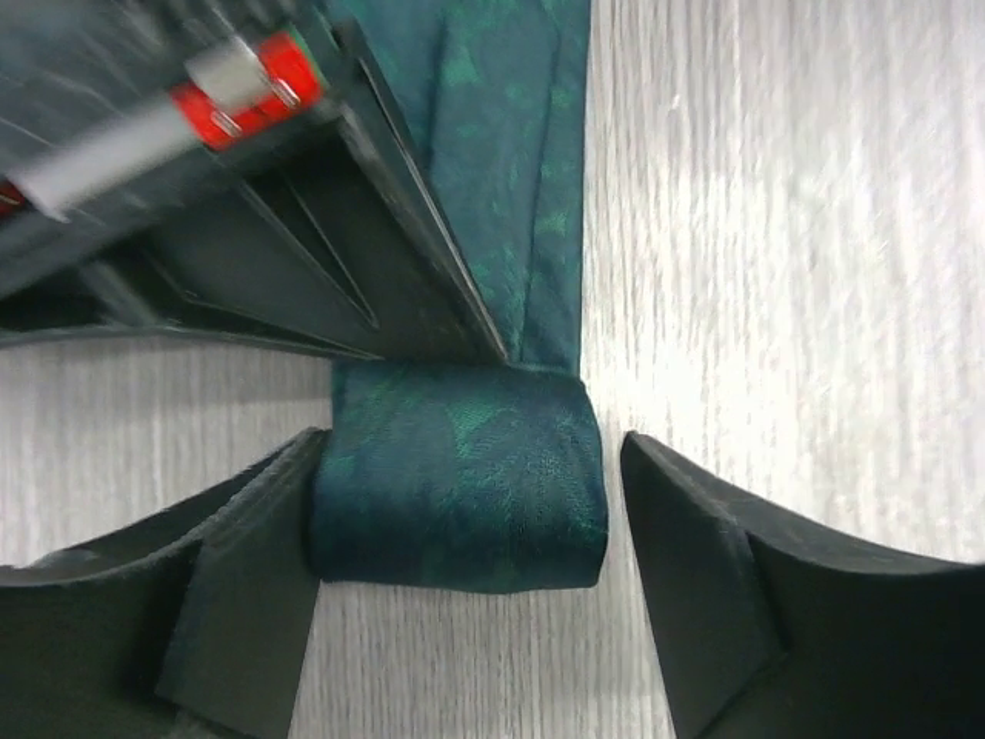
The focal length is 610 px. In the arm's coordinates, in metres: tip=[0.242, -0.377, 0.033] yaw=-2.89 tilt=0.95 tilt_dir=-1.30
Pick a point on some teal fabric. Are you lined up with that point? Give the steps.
Teal fabric: pixel (459, 481)
Going straight down, the gripper lands at: (480, 446)
Offset right in the image ≈ -0.004 m
Offset up in the image ≈ -0.006 m
Image right, in the arm's axes = (cos(yaw), sin(yaw)) = (cos(-2.89), sin(-2.89)) = (-0.969, -0.249)
Image up, in the arm's axes = (-sin(yaw), cos(yaw)) = (0.249, -0.969)
Move = offset right * image right + offset up * image up = -0.004 * (-0.969, -0.249) + (-0.006) * (0.249, -0.969) = (0.002, 0.007) m
Goal = tip + move = (0.242, -0.377) + (0.002, 0.007) = (0.244, -0.370) m
Length of the move = sqrt(0.002^2 + 0.007^2) = 0.007 m
Lined up (within 0.02 m)? 0.007 < 0.02, so yes
